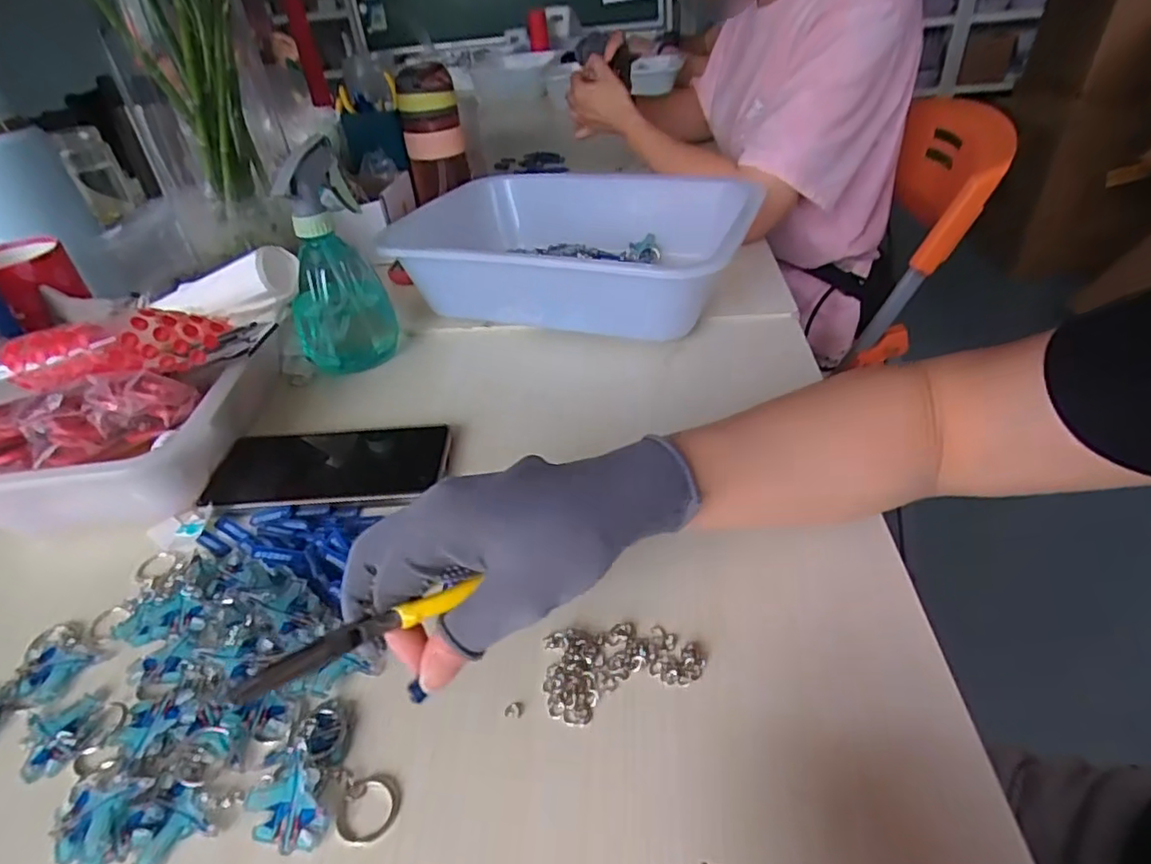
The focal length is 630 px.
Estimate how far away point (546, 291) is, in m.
0.586
